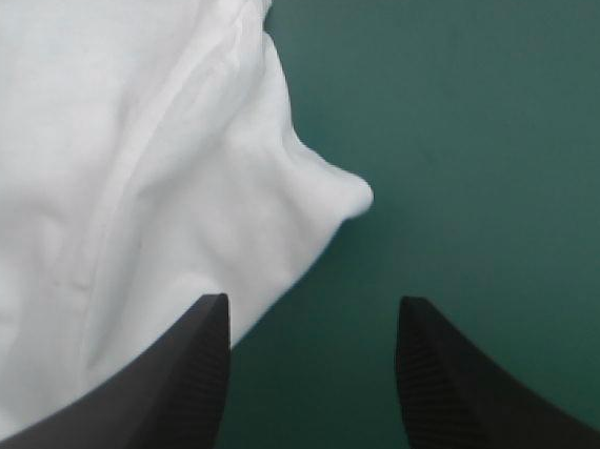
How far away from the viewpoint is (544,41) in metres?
0.192

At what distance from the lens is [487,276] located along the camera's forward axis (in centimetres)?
20.5

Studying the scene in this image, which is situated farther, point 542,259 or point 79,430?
point 542,259

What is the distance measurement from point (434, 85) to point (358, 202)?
2.08 inches

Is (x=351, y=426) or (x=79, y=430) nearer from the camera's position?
(x=79, y=430)

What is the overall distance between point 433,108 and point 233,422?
145 millimetres

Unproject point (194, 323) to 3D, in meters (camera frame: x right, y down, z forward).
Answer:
(-0.021, 0.019, 0.103)

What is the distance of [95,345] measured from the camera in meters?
0.192

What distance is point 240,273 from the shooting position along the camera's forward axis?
19.8 centimetres

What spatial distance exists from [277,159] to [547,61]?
0.355 ft

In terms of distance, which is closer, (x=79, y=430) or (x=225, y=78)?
(x=79, y=430)

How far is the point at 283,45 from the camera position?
0.189m

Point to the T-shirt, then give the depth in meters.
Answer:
(130, 169), 0.186 meters

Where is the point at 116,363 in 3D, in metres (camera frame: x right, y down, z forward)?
(-0.068, 0.051, 0.197)

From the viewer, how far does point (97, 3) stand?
0.185 m

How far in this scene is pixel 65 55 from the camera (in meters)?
0.186

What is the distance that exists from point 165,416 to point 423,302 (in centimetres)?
6.2

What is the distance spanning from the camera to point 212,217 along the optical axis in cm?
19.5
